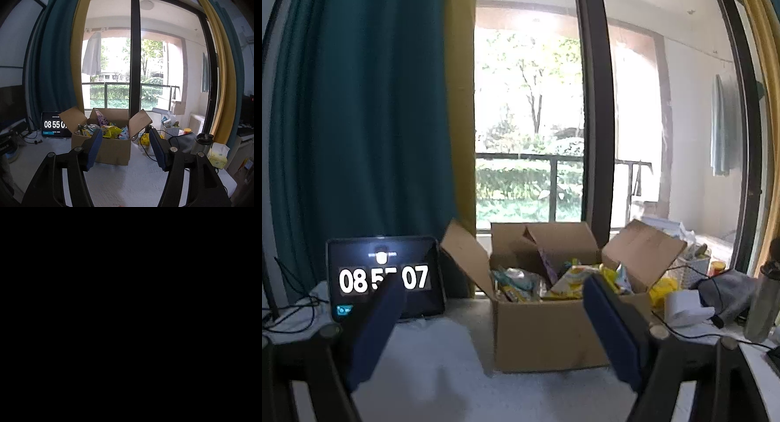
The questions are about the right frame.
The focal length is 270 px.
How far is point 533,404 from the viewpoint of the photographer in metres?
0.319

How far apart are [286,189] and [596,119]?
78.3 cm

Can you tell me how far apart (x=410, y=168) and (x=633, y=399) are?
1.916 ft

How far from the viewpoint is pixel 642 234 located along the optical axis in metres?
0.557

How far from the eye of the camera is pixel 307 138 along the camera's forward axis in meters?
0.440

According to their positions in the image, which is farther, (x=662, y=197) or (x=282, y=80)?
(x=662, y=197)

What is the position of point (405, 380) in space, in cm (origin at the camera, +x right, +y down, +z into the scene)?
(-17.1, 26.7, 33.0)

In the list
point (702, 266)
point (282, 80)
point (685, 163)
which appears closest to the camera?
point (282, 80)

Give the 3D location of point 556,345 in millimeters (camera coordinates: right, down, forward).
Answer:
(58, 205, 375)

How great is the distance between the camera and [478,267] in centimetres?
45.2

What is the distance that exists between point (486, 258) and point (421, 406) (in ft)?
1.020

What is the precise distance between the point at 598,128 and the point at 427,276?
0.563 meters

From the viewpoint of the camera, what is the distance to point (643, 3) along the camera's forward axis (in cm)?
174.9

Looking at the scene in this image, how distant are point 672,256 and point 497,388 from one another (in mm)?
374

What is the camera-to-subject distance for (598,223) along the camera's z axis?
0.727 meters

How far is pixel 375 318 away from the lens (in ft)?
0.262

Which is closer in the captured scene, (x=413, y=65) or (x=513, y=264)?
(x=413, y=65)

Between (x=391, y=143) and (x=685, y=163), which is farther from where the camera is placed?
(x=685, y=163)

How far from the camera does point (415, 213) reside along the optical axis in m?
0.542

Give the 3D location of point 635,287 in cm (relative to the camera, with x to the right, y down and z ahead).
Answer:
(22.1, 14.4, 46.6)

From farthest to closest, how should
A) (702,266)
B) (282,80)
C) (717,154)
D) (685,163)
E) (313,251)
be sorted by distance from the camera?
(685,163) → (717,154) → (702,266) → (313,251) → (282,80)

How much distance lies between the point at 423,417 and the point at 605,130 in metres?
0.741

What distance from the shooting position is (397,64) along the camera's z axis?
1.456 feet
